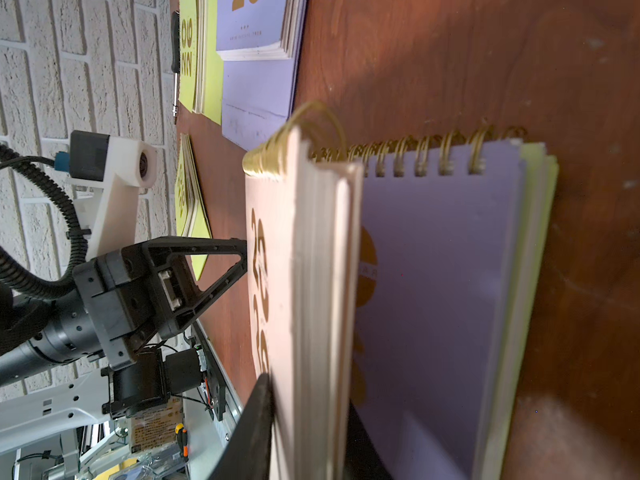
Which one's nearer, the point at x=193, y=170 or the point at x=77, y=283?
The point at x=77, y=283

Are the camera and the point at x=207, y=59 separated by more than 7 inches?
Yes

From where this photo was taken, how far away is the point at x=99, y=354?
7.4 inches

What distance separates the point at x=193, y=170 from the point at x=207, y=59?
6.4 inches

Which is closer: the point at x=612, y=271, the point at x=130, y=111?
The point at x=612, y=271

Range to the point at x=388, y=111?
4.9 inches

